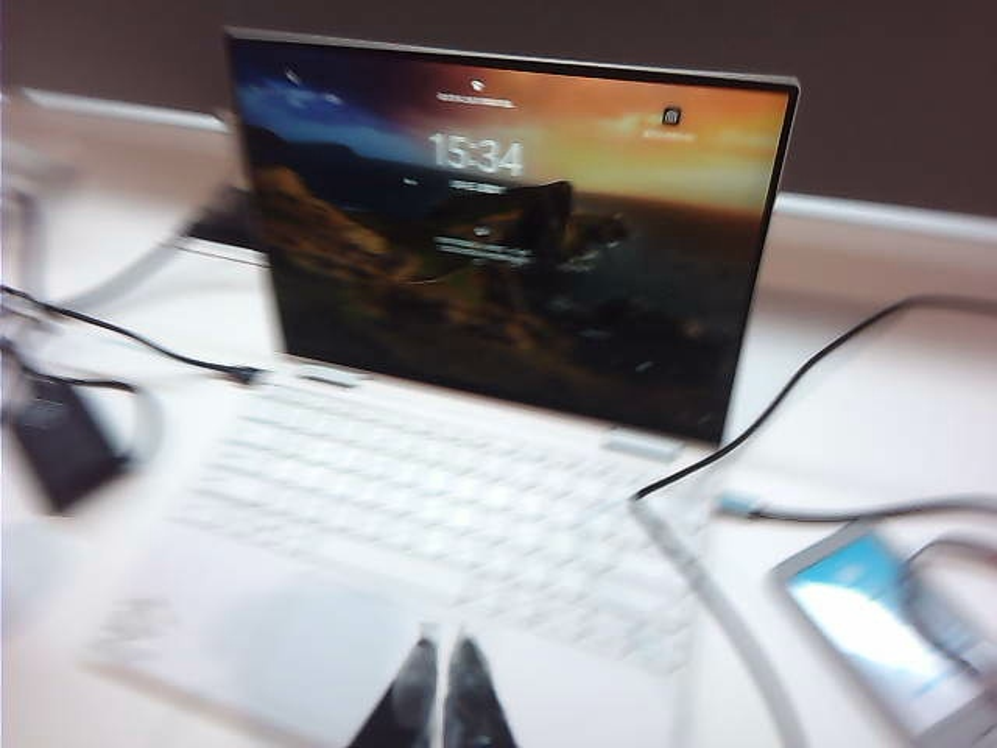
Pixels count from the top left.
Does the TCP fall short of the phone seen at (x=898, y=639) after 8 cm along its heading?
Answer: yes
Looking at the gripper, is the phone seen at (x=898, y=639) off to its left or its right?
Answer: right
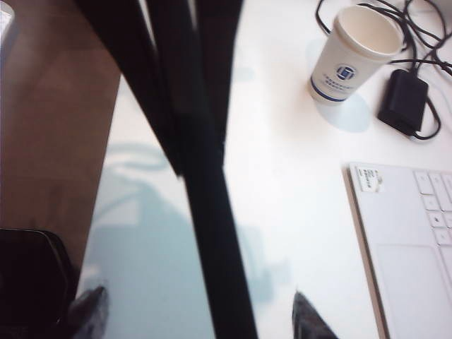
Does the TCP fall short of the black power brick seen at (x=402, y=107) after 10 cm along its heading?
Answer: yes
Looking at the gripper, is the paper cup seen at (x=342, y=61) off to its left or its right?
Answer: right
